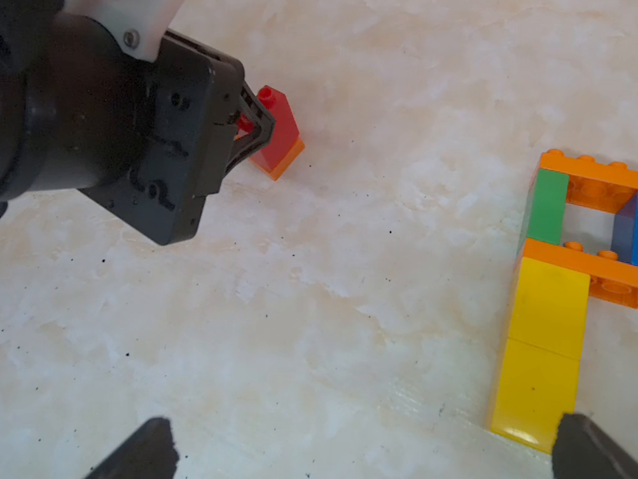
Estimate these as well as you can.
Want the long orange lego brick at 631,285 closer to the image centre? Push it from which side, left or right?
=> right
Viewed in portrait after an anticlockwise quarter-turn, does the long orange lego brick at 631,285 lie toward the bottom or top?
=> top
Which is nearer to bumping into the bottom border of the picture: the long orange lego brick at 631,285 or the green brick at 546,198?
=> the long orange lego brick
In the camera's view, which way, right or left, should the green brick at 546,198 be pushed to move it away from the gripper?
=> right
